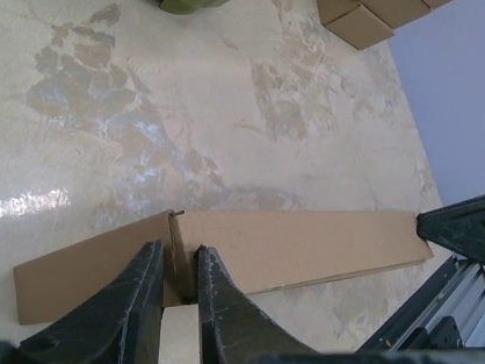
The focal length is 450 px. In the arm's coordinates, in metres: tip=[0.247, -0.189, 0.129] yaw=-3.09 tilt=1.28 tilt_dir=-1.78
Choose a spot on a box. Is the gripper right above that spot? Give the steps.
Box: pixel (290, 247)
Spot straight below the gripper: (106, 271)
Error right in the picture ≈ 0.055 m
Error up in the picture ≈ 0.009 m
Picture right, in the arm's axes = (cos(yaw), sin(yaw)) = (cos(-3.09), sin(-3.09)) = (-0.999, -0.052)
Picture up, in the arm's axes = (-sin(yaw), cos(yaw)) = (0.052, -0.999)
Move = error right × picture right + error up × picture up = 0.055 × (-0.999, -0.052) + 0.009 × (0.052, -0.999) = (-0.054, -0.012) m
Target = tip + move = (0.247, -0.189) + (-0.054, -0.012) = (0.193, -0.201) m
Distance to move = √((-0.054)² + (-0.012)²) = 0.055 m
Lined up (within 0.02 m)? 0.055 ≥ 0.02, so no
